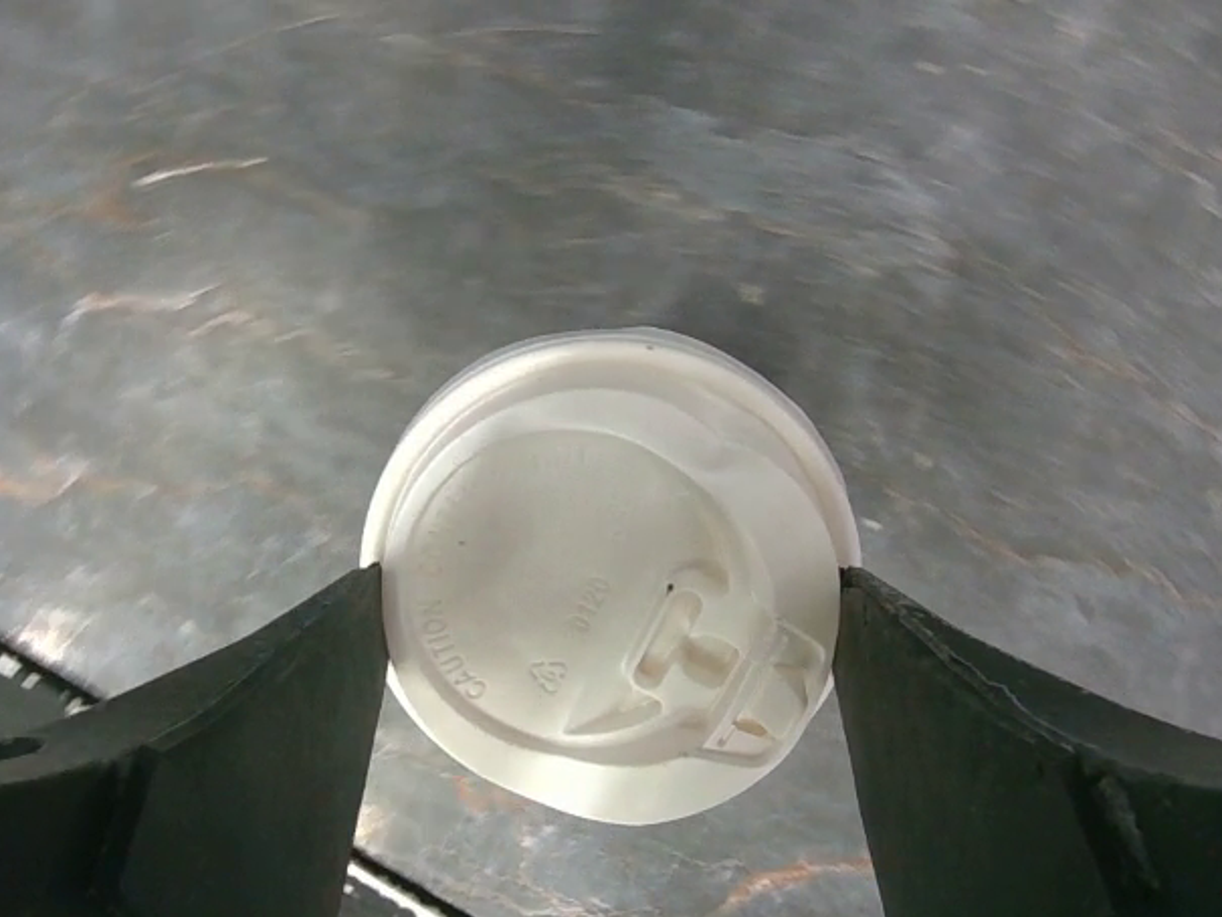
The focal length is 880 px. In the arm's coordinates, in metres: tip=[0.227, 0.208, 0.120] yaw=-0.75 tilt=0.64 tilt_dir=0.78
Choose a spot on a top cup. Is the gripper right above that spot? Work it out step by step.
Top cup: pixel (613, 536)
Going straight down, the gripper lands at: (608, 585)
Error right in the image: about 0.000 m
Error up in the image: about 0.011 m
Image right, in the arm's axes = (cos(yaw), sin(yaw)) = (cos(-0.75), sin(-0.75)) = (0.732, -0.682)
Image up, in the arm's axes = (-sin(yaw), cos(yaw)) = (0.682, 0.732)
Move = error right * image right + error up * image up = 0.000 * (0.732, -0.682) + 0.011 * (0.682, 0.732) = (0.008, 0.008) m
Target = tip + move = (0.227, 0.208) + (0.008, 0.008) = (0.235, 0.216) m
Distance to move = sqrt(0.008^2 + 0.008^2) = 0.011 m
Lined up (within 0.02 m)? 0.011 < 0.02, so yes
